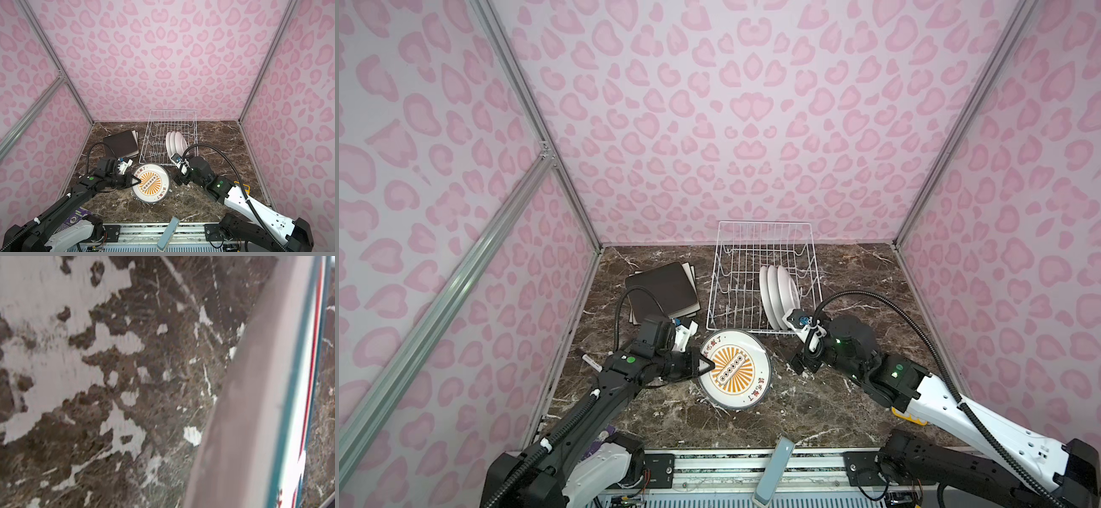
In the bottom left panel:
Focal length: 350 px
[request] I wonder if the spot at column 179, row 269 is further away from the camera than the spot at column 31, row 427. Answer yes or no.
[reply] Yes.
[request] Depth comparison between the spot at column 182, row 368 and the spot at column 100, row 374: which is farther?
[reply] The spot at column 182, row 368 is the farther one.
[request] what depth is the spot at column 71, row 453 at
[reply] Looks like 19.8cm.
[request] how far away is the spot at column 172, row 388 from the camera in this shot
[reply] The camera is 25.7cm from the spot at column 172, row 388.
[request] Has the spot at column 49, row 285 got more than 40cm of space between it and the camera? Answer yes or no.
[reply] No.
